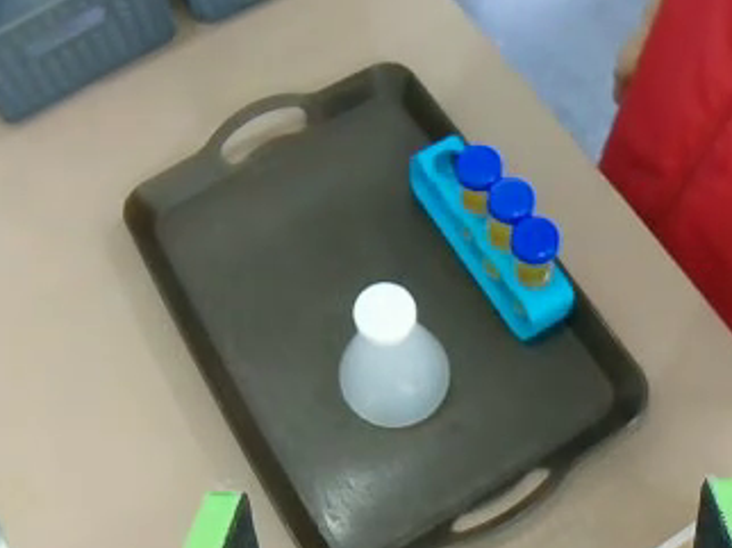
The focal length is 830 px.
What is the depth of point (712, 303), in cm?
72.6
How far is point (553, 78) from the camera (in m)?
1.910
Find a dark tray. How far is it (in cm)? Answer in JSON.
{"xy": [262, 280], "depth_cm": 66.6}
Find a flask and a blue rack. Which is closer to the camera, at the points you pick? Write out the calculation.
Flask: at (392, 369), depth ~ 54.9 cm
Blue rack: at (498, 258), depth ~ 61.7 cm
Comparison: 54.9 < 61.7
Closer to the camera: flask
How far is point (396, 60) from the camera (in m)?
0.774
